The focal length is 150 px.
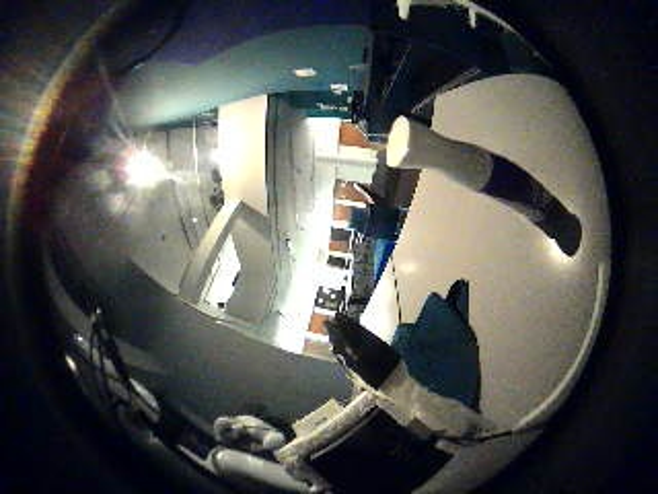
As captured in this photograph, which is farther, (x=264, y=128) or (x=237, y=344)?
(x=264, y=128)

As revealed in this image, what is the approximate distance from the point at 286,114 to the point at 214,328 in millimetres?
5067

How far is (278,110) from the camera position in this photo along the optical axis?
9.687 feet

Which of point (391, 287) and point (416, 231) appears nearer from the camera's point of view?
point (416, 231)

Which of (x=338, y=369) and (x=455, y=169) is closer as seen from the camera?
(x=455, y=169)

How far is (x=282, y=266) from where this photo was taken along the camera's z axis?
497.5 cm

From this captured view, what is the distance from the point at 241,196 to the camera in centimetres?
369.7

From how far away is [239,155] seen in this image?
3.157 metres

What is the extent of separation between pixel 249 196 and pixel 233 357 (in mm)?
3526

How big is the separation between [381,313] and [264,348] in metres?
2.013

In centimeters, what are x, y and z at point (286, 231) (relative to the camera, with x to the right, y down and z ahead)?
(-127.3, -36.7, 481.3)

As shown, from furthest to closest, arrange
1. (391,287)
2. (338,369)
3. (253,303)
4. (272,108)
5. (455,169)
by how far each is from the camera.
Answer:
(253,303) → (272,108) → (338,369) → (391,287) → (455,169)

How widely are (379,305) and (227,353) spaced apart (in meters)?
2.461

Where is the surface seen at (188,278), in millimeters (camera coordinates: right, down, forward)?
(-3020, 776, 2599)

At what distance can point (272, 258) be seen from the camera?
168.20 inches

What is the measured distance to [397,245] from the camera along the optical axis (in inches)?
32.58

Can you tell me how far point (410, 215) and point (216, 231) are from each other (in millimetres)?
3930

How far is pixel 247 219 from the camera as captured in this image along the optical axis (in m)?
3.832

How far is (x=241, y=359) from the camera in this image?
1.792m

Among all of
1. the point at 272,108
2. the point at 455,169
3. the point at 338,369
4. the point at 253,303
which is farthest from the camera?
the point at 253,303

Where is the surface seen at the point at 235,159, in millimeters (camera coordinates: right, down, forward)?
(-2288, -2088, 3230)

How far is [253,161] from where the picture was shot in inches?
125.66

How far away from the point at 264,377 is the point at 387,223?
2755mm
